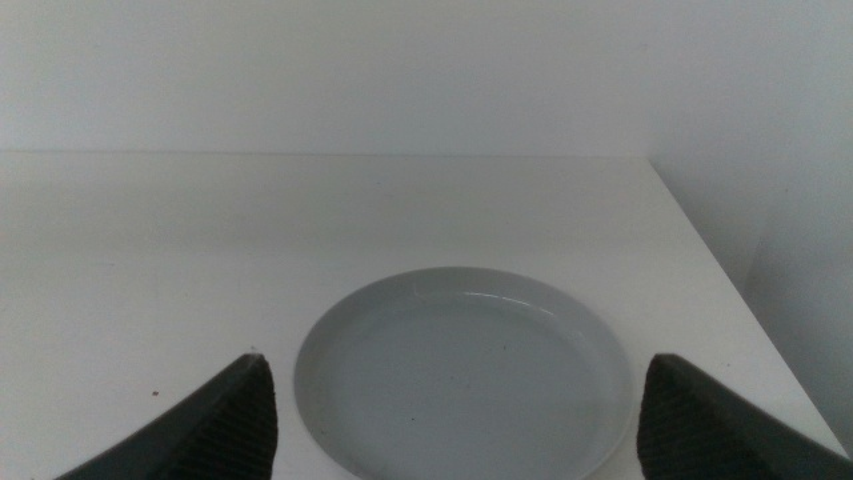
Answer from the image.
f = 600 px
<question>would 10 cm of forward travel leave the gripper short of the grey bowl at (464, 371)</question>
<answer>yes</answer>
